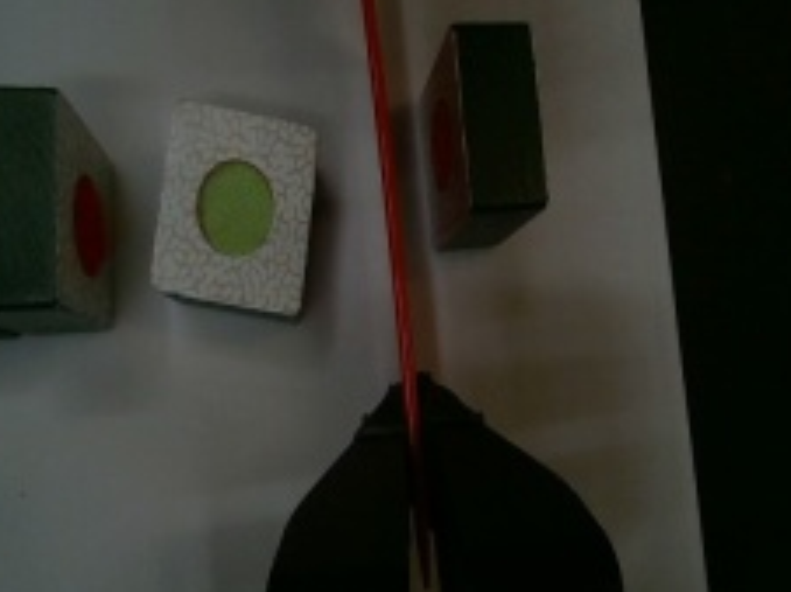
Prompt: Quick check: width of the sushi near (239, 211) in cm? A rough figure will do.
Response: 3 cm

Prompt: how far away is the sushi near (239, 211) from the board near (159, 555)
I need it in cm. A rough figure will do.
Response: 7 cm

